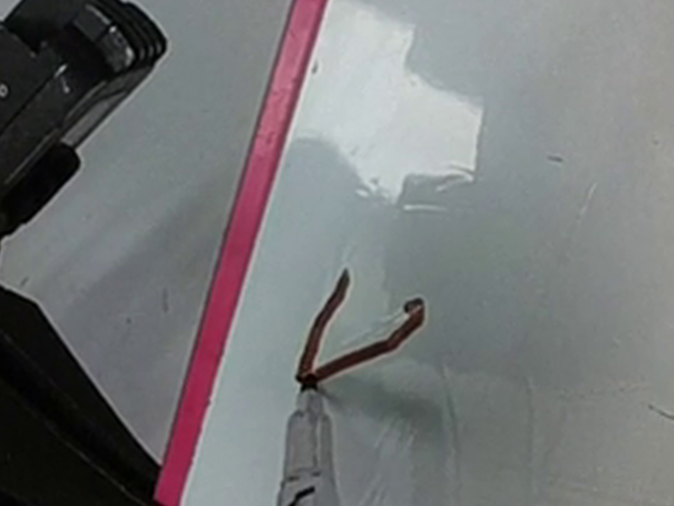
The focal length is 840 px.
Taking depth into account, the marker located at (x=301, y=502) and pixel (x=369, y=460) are 4.3 centimeters apart.
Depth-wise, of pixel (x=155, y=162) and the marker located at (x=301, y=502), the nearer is the marker located at (x=301, y=502).
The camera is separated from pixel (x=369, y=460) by 16.0 centimeters.
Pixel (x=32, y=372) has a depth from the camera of 17.5 centimeters.
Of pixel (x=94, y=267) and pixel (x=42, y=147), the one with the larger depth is pixel (x=94, y=267).
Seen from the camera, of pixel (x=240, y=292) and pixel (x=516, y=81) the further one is pixel (x=240, y=292).
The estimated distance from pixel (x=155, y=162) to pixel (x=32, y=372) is 24.6 centimeters.
